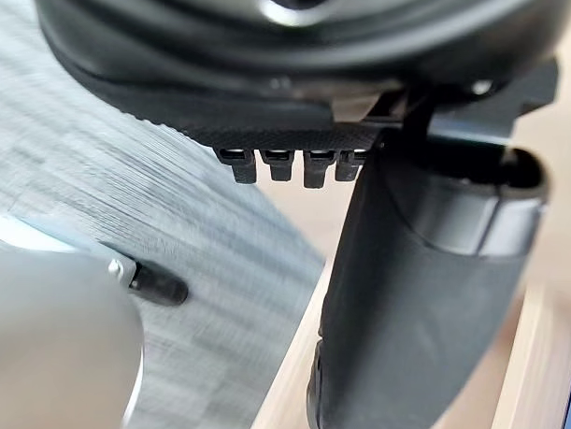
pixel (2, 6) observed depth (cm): 52.3
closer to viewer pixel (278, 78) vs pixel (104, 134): pixel (278, 78)
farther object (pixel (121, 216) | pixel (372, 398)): pixel (121, 216)
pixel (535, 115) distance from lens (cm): 18.6
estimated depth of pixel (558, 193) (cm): 22.3
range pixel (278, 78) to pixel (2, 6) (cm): 79.5
